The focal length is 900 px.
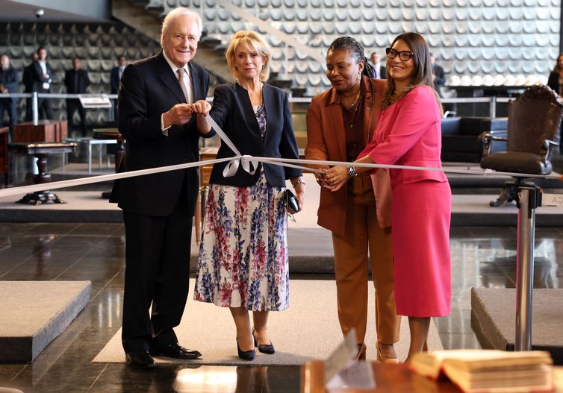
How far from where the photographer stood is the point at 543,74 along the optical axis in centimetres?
1781

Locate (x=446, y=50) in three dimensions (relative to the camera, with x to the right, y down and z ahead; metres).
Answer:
(3.28, -2.92, 17.97)

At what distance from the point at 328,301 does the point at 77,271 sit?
75.9 inches

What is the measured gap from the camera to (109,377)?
3.94 metres

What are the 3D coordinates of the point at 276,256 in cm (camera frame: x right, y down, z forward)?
(-2, 27, 407)

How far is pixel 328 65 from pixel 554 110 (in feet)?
6.15

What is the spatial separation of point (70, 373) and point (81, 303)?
3.71 feet

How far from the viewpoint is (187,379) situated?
390cm

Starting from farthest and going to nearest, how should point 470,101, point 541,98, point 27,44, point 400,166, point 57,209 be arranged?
point 27,44 > point 470,101 > point 57,209 > point 541,98 > point 400,166

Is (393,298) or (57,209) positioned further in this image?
(57,209)

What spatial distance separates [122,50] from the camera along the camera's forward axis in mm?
18672

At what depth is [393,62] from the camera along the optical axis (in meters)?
3.56

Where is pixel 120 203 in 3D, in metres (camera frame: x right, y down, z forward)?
(-0.72, 0.03, 4.04)

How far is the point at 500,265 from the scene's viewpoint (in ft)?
21.3

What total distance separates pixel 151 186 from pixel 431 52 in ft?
47.3

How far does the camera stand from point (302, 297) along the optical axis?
538 centimetres

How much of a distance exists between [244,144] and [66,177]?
747 centimetres

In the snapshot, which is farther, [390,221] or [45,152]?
[45,152]

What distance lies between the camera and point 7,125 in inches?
712

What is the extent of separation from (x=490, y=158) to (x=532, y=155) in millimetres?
165

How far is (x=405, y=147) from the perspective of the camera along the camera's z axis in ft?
11.5

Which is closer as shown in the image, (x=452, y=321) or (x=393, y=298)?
(x=393, y=298)

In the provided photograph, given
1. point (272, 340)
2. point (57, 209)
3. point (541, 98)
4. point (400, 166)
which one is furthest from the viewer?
point (57, 209)
